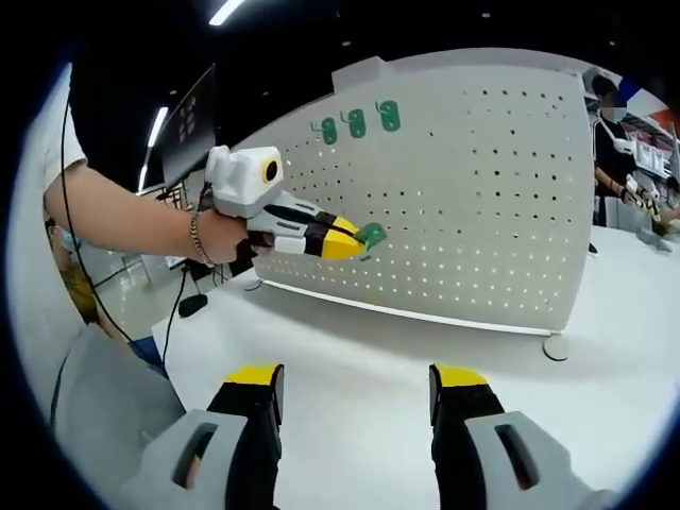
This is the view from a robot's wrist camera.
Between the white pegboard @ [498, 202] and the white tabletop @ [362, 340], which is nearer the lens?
the white pegboard
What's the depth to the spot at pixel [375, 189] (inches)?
12.3 in
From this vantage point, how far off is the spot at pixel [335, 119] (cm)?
29.4 cm
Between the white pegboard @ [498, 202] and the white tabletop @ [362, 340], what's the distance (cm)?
27.7 cm
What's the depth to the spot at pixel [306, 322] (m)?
0.402 m
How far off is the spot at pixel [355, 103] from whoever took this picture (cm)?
26.7 cm
